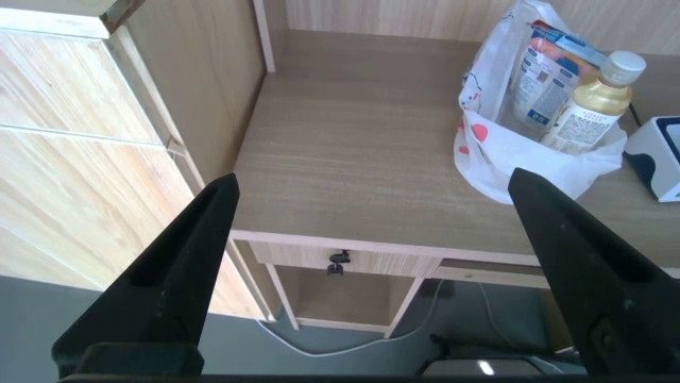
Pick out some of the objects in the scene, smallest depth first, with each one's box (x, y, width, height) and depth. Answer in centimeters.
1. wooden cabinet: [0, 0, 280, 320], 35.8 cm
2. clear plastic bottle: [540, 51, 106, 103], 41.8 cm
3. white plastic bag: [454, 0, 173, 204], 47.2 cm
4. wooden cabinet: [232, 0, 448, 336], 49.2 cm

